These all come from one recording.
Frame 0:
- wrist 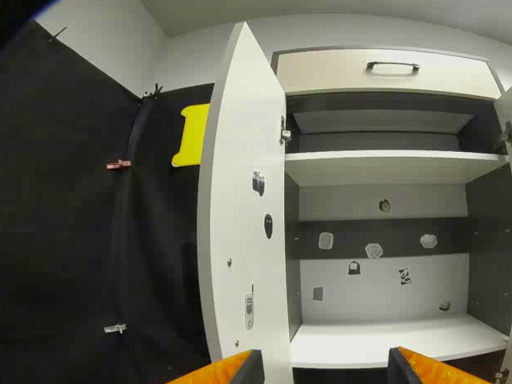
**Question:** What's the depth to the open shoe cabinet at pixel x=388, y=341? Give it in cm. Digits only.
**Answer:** 41.8

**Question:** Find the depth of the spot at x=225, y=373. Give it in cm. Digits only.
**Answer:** 10.6

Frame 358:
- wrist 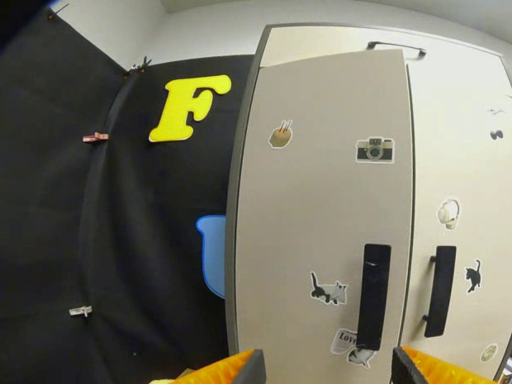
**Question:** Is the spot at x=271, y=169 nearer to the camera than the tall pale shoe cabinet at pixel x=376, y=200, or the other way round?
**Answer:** tall pale shoe cabinet at pixel x=376, y=200

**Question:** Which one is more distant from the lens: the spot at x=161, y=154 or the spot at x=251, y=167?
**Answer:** spot at x=161, y=154

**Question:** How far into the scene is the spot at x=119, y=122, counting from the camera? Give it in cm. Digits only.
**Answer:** 99.4

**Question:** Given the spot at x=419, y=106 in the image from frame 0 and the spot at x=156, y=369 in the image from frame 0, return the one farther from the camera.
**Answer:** spot at x=156, y=369 in the image from frame 0

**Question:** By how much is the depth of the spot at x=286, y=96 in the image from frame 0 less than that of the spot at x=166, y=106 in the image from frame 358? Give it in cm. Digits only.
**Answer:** 44.1

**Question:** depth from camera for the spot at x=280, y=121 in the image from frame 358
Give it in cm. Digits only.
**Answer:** 39.9

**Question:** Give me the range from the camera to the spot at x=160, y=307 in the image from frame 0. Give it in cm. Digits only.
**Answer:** 86.5

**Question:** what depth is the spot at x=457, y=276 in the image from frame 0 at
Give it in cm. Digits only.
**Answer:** 53.0

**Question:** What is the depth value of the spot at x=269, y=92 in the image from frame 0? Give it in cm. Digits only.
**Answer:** 43.5

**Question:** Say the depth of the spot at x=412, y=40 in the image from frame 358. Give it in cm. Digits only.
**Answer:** 39.9

